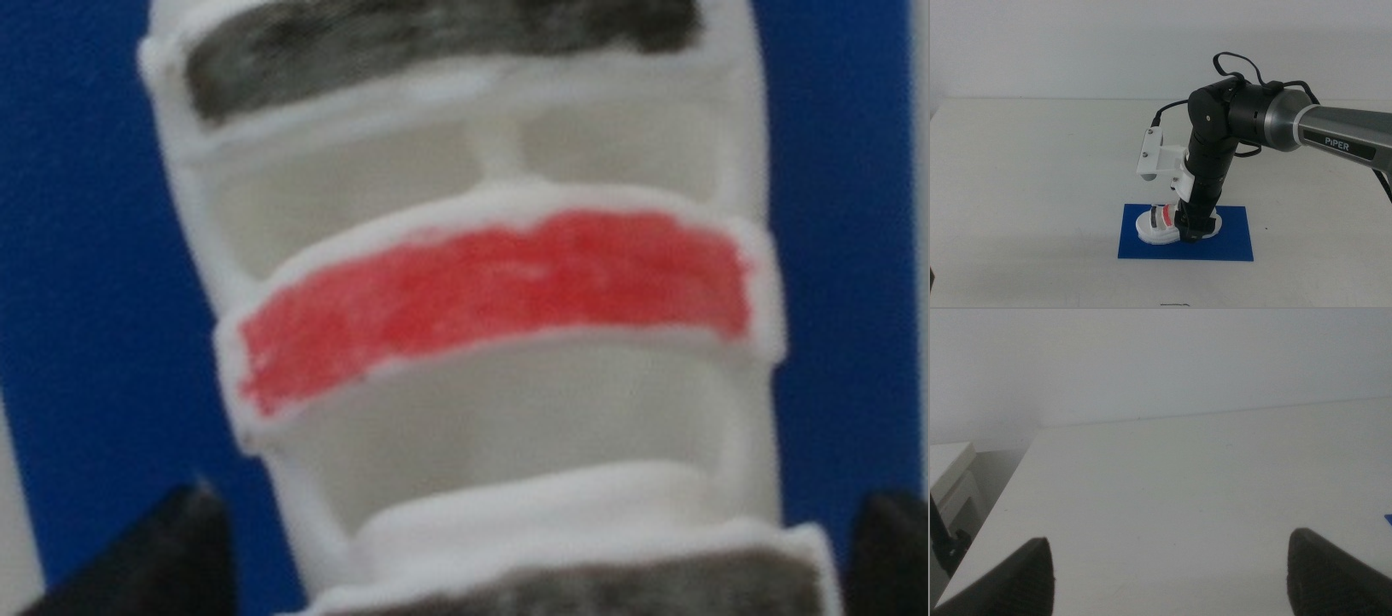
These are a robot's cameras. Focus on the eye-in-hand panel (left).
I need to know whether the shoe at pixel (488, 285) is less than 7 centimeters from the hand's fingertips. Yes.
